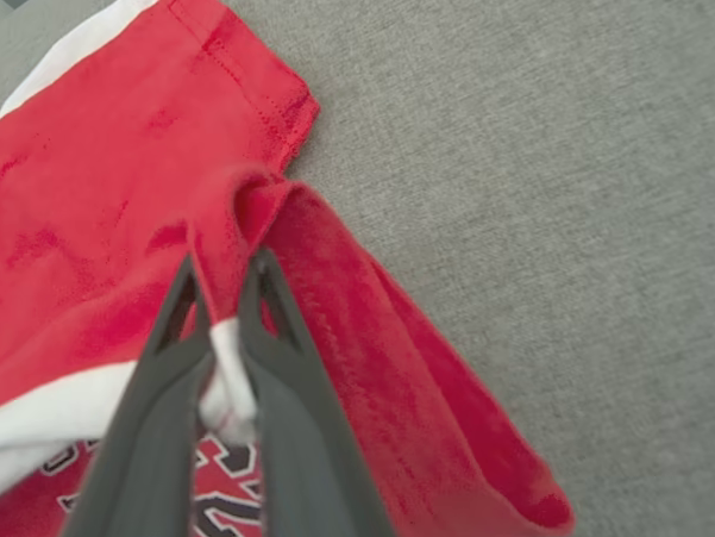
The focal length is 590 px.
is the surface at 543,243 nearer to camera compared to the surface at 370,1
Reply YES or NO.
YES
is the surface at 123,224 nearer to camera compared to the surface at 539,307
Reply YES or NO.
NO
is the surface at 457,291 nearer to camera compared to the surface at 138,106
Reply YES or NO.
YES
